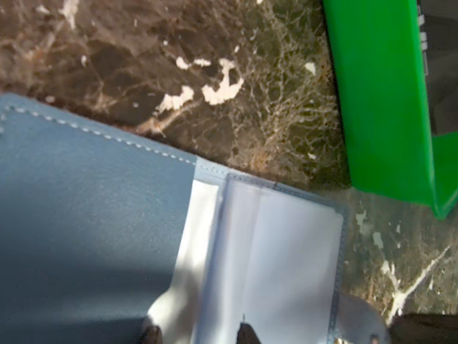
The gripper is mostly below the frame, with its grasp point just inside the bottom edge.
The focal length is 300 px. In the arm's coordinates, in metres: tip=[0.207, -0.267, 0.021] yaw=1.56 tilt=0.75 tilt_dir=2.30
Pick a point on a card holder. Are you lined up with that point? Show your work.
Card holder: at (62, 235)
Going straight down, the gripper lands at: (178, 331)
Offset right in the picture ≈ -0.037 m
Offset up in the picture ≈ 0.035 m
Picture right, in the arm's axes = (cos(yaw), sin(yaw)) = (cos(1.56), sin(1.56)) = (0.011, 1.000)
Picture up, in the arm's axes = (-sin(yaw), cos(yaw)) = (-1.000, 0.011)
Move = offset right × picture right + offset up × picture up = -0.037 × (0.011, 1.000) + 0.035 × (-1.000, 0.011) = (-0.035, -0.037) m
Target = tip + move = (0.207, -0.267) + (-0.035, -0.037) = (0.172, -0.304) m
Length of the move = √((-0.035)² + (-0.037)²) = 0.051 m
Lined up (within 0.02 m)? 0.051 ≥ 0.02, so no
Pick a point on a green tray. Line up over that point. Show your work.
Green tray: at (374, 73)
Going straight down, the gripper lands at: (178, 331)
Offset right in the picture ≈ 0.091 m
Offset up in the picture ≈ 0.092 m
Picture right, in the arm's axes = (cos(yaw), sin(yaw)) = (cos(1.56), sin(1.56)) = (0.011, 1.000)
Picture up, in the arm's axes = (-sin(yaw), cos(yaw)) = (-1.000, 0.011)
Move = offset right × picture right + offset up × picture up = 0.091 × (0.011, 1.000) + 0.092 × (-1.000, 0.011) = (-0.091, 0.092) m
Target = tip + move = (0.207, -0.267) + (-0.091, 0.092) = (0.116, -0.175) m
Length of the move = √((-0.091)² + 0.092²) = 0.129 m
Lined up before the move (within 0.02 m)? 0.129 ≥ 0.02, so no
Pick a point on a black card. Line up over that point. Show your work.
Black card: at (443, 28)
Going straight down, the gripper lands at: (178, 331)
Offset right in the picture ≈ 0.119 m
Offset up in the picture ≈ 0.112 m
Picture right, in the arm's axes = (cos(yaw), sin(yaw)) = (cos(1.56), sin(1.56)) = (0.011, 1.000)
Picture up, in the arm's axes = (-sin(yaw), cos(yaw)) = (-1.000, 0.011)
Move = offset right × picture right + offset up × picture up = 0.119 × (0.011, 1.000) + 0.112 × (-1.000, 0.011) = (-0.111, 0.120) m
Target = tip + move = (0.207, -0.267) + (-0.111, 0.120) = (0.096, -0.147) m
Length of the move = √((-0.111)² + 0.120²) = 0.163 m
Lined up before the move (within 0.02 m)? 0.163 ≥ 0.02, so no
